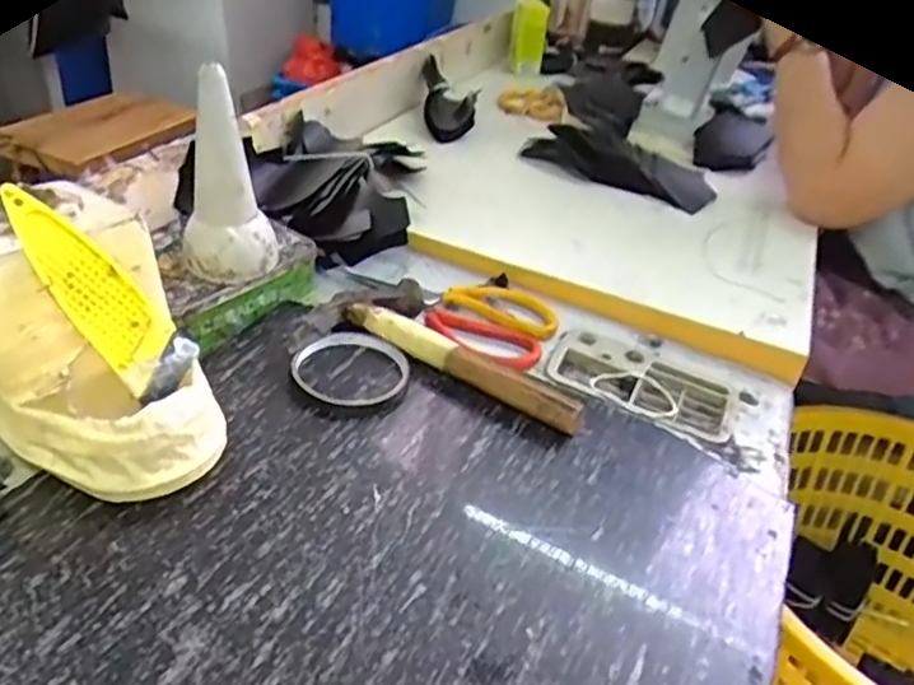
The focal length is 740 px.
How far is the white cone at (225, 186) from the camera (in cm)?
54.0
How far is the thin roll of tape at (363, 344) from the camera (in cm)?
53.2
